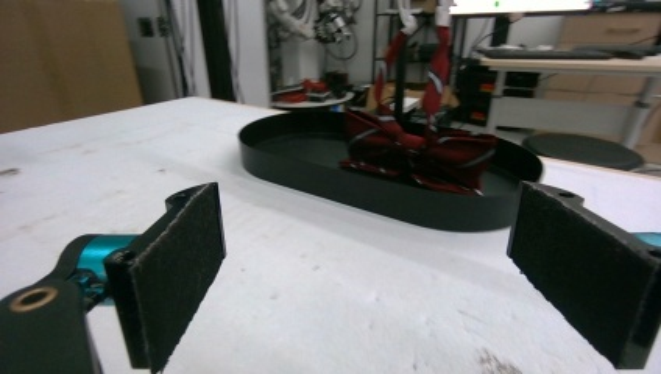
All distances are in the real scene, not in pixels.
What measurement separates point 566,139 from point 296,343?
1.245 m

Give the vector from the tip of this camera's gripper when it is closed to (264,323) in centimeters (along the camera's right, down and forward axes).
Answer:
(-4.2, 6.2, 5.7)

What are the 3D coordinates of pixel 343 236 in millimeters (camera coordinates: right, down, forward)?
(9, 35, 238)

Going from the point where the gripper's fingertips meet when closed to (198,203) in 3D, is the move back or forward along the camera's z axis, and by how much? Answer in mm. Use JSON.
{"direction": "back", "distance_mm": 28}

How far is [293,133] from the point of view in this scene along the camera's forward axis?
438 millimetres

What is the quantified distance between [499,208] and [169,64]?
2.261m

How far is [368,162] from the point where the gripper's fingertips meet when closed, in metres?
0.218

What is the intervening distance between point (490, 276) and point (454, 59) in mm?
2905

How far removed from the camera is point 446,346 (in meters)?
0.157

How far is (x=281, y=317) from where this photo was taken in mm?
173

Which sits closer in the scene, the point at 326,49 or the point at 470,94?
the point at 470,94

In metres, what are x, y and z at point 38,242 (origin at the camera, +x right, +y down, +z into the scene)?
(-0.202, 0.039, 0.233)

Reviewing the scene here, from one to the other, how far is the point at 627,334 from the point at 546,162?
1.134 feet

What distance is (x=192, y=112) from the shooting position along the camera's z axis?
1.845ft

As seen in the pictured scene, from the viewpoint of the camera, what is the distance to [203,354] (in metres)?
0.153

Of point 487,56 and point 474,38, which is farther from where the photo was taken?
point 474,38

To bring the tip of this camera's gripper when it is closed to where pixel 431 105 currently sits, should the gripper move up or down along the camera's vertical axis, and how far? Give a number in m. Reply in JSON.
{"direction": "up", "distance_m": 0.071}

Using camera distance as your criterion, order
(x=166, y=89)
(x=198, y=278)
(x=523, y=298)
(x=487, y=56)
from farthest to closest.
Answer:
(x=166, y=89)
(x=487, y=56)
(x=523, y=298)
(x=198, y=278)

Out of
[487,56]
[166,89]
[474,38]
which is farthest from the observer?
[474,38]

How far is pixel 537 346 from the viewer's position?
0.156m

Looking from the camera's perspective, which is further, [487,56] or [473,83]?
[473,83]

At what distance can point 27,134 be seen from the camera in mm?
457

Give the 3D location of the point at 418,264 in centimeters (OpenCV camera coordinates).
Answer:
(5.5, 4.8, 21.0)

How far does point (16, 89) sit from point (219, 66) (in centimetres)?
90.4

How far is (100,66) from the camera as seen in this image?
164.1cm

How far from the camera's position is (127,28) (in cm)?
209.9

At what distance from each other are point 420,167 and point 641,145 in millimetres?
2452
